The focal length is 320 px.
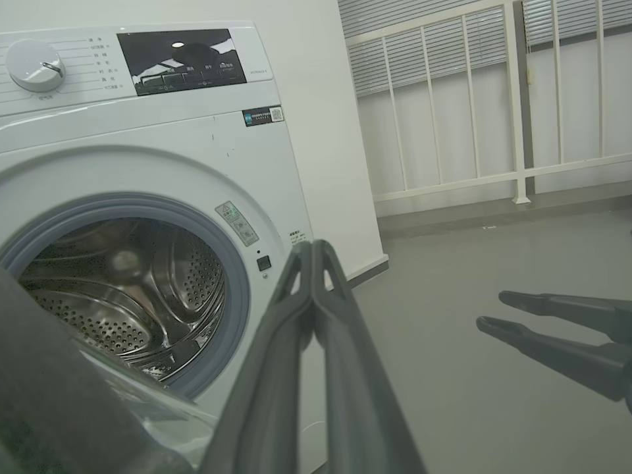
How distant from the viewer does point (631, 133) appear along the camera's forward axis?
60.03 inches

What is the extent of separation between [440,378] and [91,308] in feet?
2.86

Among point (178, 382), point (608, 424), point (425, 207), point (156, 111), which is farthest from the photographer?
point (425, 207)

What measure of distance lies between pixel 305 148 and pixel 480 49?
1144 millimetres

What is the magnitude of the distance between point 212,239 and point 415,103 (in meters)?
1.67

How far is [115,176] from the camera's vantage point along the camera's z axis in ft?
1.39

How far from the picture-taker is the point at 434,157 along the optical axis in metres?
1.91

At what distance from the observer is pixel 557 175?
173.6 cm

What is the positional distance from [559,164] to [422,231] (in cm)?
82.6

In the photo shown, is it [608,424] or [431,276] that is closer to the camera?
[608,424]

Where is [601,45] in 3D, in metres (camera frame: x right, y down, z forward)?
(1.369, -0.923, 1.412)

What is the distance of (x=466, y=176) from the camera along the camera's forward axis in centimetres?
189.7

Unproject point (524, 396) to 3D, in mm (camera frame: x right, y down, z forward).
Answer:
(482, 372, 726)

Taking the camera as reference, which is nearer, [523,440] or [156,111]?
[156,111]

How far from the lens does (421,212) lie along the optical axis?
79.50 inches

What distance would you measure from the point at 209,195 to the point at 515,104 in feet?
5.82

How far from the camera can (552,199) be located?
1729 millimetres

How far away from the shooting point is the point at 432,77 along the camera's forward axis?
170.6 centimetres

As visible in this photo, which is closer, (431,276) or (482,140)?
(431,276)

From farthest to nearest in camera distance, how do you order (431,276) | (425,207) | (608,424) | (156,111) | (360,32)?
(425,207)
(360,32)
(431,276)
(608,424)
(156,111)

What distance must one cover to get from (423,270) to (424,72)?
1085 mm

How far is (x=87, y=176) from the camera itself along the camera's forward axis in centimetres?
40.8

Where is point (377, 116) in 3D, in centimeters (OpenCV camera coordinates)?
(36.2, -71.5, 189.1)
